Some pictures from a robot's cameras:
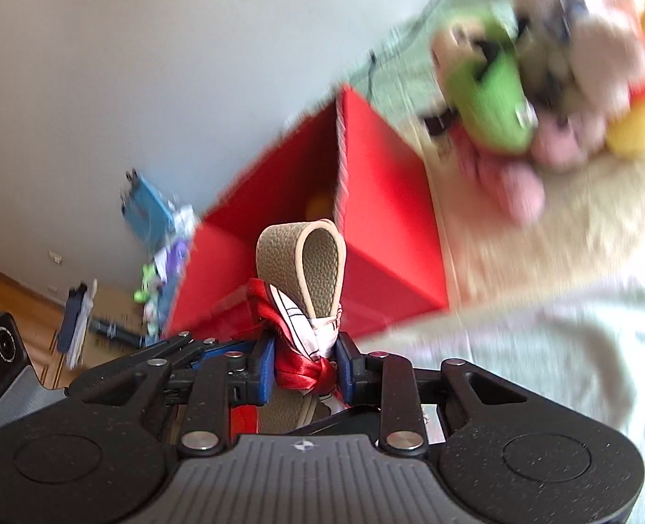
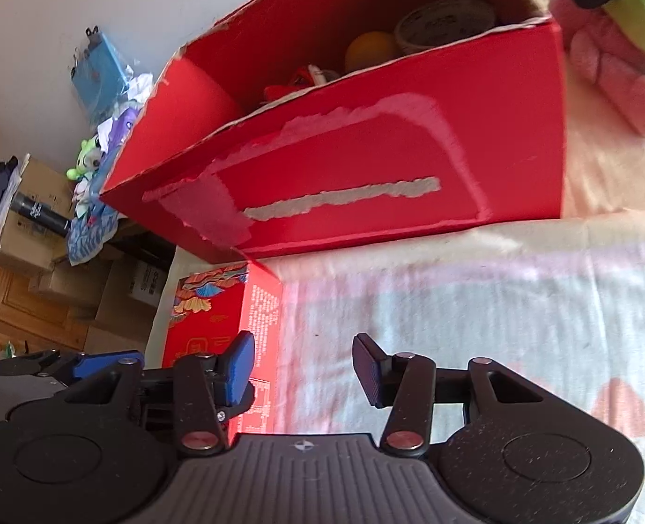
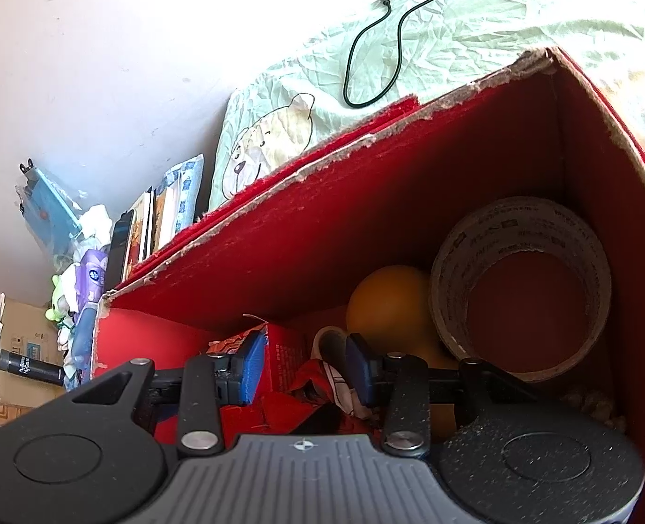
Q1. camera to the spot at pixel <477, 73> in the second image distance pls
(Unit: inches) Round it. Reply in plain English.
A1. That's 4 inches.

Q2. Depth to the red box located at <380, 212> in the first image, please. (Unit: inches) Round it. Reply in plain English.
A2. About 9 inches from the camera.

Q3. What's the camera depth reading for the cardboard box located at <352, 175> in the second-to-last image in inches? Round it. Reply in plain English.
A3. Looks like 6 inches.

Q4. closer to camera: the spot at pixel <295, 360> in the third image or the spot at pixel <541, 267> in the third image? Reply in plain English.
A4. Looks like the spot at pixel <541, 267> in the third image.

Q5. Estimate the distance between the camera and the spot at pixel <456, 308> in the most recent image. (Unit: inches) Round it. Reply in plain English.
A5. Estimated at 6 inches.

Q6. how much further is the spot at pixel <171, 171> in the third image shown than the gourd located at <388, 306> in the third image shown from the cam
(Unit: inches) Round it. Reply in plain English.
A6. Something like 15 inches.

